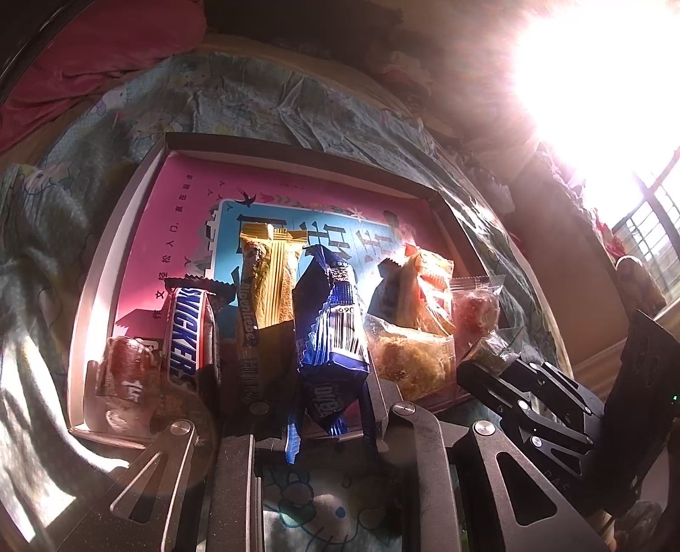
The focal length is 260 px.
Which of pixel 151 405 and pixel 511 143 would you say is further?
pixel 511 143

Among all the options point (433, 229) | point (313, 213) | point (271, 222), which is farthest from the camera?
point (433, 229)

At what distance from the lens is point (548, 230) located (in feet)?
3.90

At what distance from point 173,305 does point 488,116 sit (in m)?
1.98

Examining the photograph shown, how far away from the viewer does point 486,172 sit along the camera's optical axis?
1.19m

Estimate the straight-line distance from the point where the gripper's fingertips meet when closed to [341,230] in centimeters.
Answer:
12.1

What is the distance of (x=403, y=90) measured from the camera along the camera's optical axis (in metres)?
1.14

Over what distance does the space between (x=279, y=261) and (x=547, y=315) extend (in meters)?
0.46

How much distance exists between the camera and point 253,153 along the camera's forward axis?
206mm

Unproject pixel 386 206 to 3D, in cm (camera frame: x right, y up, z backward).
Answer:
(5.6, 9.1, -26.8)

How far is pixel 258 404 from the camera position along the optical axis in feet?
0.26

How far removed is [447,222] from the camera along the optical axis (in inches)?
10.69

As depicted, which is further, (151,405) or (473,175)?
(473,175)

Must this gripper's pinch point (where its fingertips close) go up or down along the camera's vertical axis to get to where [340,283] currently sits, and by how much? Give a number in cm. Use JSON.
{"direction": "up", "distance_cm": 3.8}

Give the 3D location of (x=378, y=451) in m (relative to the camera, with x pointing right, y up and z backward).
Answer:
(0.012, -0.045, -0.064)

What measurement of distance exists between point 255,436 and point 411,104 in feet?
5.41

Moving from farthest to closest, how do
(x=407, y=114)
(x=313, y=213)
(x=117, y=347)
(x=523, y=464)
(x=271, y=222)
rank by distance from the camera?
(x=407, y=114)
(x=313, y=213)
(x=271, y=222)
(x=117, y=347)
(x=523, y=464)

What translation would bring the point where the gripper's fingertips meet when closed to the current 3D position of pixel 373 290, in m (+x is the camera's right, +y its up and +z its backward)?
(0.029, 0.035, -0.063)

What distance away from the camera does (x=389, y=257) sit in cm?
22.4

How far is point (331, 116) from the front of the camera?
39.7 centimetres

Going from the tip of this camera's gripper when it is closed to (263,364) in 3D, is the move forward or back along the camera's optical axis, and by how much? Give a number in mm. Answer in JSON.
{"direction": "back", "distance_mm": 27}

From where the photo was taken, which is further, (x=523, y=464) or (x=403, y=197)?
(x=403, y=197)

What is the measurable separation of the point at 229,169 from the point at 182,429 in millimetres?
209

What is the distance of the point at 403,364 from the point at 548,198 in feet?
5.88

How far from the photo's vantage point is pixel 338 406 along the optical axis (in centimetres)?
9.3

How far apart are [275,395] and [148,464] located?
50mm

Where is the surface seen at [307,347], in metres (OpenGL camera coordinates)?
(-0.008, -0.018, -0.081)
